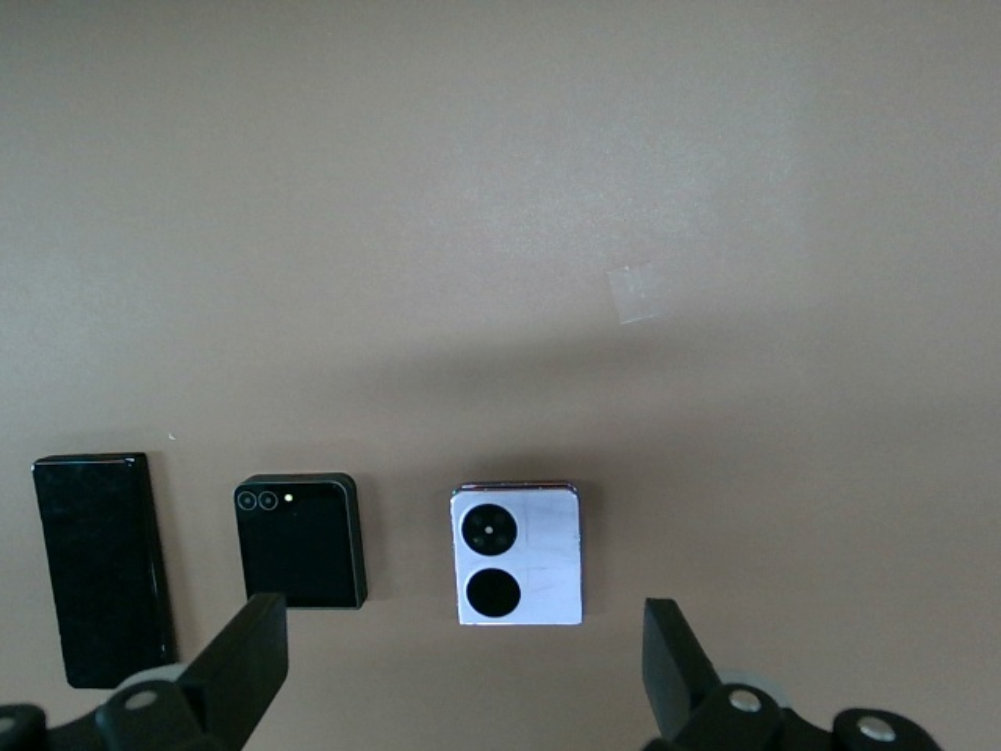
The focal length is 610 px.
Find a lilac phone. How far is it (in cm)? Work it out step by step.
Pixel: (520, 556)
Edge pixels: (516, 484), (518, 625)
Size in pixels = sqrt((518 - 516)^2 + (625 - 484)^2) = 141 px
Real size: about 8.6 cm
Depth = focal length * real size / size in pixels = 610 * 8.6 / 141 = 37.2 cm
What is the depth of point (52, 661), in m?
0.413
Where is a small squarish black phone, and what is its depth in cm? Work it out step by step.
Pixel: (302, 540)
Edge pixels: (293, 475), (307, 607)
Size in pixels = sqrt((307 - 293)^2 + (607 - 475)^2) = 133 px
Real size: about 8.3 cm
Depth = focal length * real size / size in pixels = 610 * 8.3 / 133 = 38.1 cm
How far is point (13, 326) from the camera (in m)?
0.372
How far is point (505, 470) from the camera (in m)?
0.360
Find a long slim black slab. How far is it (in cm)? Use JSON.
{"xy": [102, 567], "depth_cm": 38.4}
